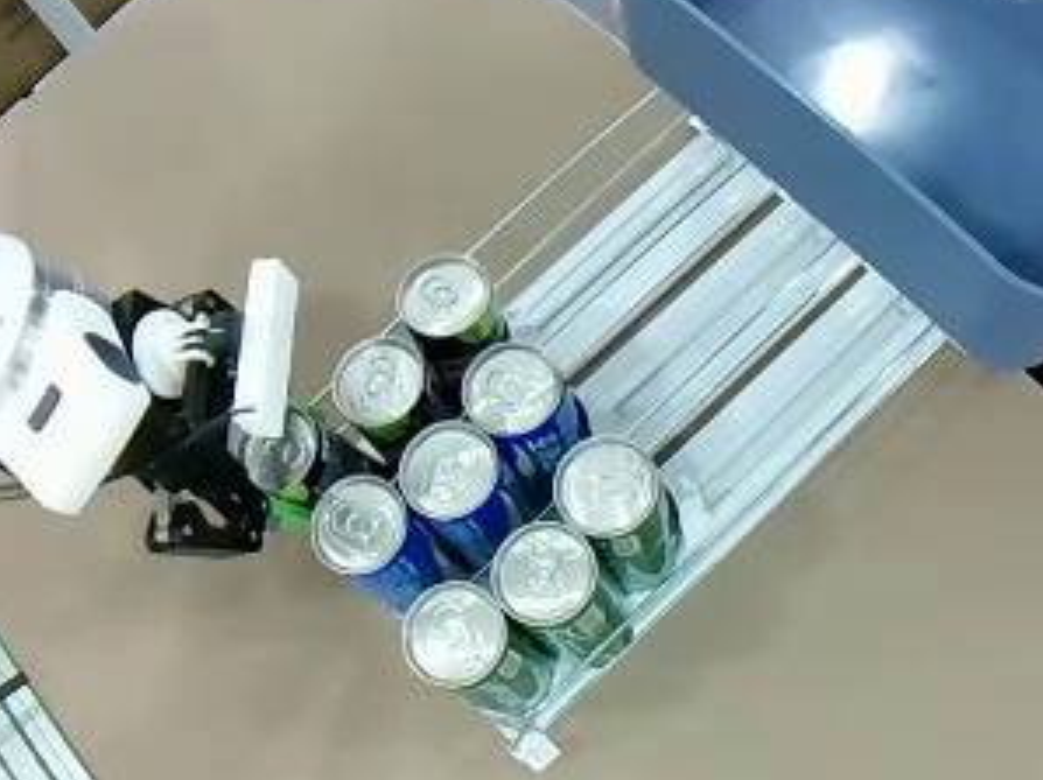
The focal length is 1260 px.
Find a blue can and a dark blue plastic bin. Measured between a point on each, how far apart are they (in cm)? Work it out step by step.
Blue can: at (365, 536), depth ≈ 61.7 cm
Dark blue plastic bin: at (943, 33), depth ≈ 59.4 cm
Gap across the image ≈ 38.4 cm
Depth gap = 61.7 − 59.4 = 2.3 cm
Straight-line distance = √(gap across the image² + depth gap²) = √(38.4² + 2.3²) = 38.5 cm
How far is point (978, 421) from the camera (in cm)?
74.7
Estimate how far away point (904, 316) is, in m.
0.764
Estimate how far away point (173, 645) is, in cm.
76.4
